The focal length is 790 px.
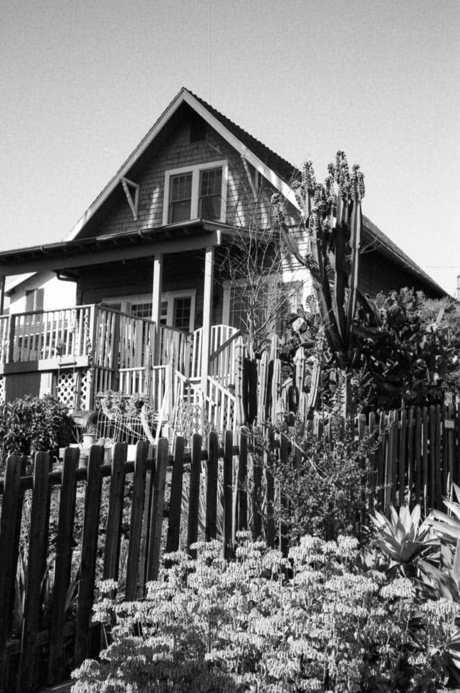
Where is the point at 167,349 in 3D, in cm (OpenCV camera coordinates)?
(-140, 6, 1752)

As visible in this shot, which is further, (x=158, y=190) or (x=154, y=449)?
(x=158, y=190)

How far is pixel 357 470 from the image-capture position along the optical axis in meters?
6.40

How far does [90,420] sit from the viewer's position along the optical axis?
46.5 feet

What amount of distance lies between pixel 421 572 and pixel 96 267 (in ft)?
56.6

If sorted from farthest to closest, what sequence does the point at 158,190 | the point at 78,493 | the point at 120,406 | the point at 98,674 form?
the point at 158,190
the point at 120,406
the point at 78,493
the point at 98,674

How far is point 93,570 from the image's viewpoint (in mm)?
4922

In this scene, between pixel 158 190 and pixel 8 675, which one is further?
pixel 158 190

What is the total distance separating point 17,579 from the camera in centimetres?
539

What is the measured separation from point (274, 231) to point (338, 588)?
14.8m

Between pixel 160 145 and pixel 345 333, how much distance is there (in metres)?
15.3

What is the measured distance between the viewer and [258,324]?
1806 cm

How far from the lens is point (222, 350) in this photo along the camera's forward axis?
15984 mm

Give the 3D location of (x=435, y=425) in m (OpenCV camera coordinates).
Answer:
(2.35, 0.90, 8.95)

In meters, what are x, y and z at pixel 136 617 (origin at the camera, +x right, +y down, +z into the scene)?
(-0.49, 1.41, 4.07)

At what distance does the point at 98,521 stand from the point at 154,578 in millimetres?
696

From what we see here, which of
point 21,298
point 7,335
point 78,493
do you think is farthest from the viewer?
point 21,298

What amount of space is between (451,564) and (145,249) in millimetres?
13112

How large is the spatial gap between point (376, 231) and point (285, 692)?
1987cm

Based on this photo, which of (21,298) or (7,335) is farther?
(21,298)

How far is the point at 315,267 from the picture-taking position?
7859 millimetres

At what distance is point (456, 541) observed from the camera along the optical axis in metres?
6.14

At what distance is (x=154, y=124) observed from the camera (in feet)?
70.3
